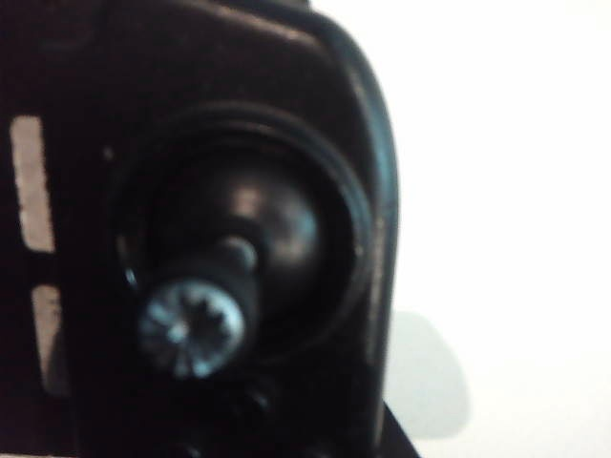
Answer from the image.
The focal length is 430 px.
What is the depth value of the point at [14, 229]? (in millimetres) 64 millimetres
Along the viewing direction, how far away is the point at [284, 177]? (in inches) 2.3 inches
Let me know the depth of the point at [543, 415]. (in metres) 0.107 metres
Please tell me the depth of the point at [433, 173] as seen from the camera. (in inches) 3.5 inches
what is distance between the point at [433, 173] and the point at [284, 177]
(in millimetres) 42 millimetres
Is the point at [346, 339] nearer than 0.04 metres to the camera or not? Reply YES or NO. NO
